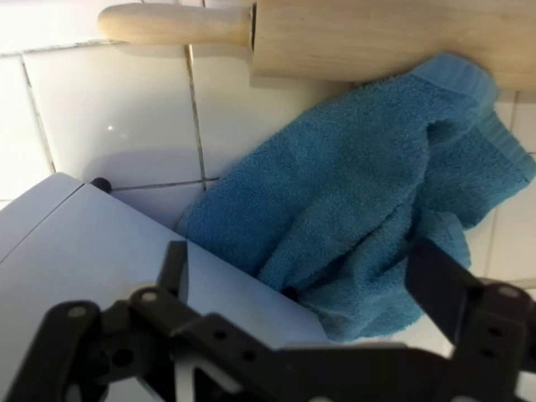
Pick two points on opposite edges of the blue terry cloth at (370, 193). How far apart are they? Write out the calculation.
True size ≈ 20.0 cm
Edge pixels: (277, 290), (487, 74)
Apparent size = sqrt((487 - 277)^2 + (290 - 74)^2) = 301 px
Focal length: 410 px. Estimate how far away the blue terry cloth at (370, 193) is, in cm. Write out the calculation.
Depth = focal length * true size / apparent size = 410 * 20.0 / 301 = 27.2 cm
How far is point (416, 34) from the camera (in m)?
0.217
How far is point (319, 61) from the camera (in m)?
0.230
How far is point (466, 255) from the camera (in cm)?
26.8
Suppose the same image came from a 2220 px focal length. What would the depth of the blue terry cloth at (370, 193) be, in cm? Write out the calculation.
Depth = focal length * true size / apparent size = 2220 * 20.0 / 301 = 147.5 cm
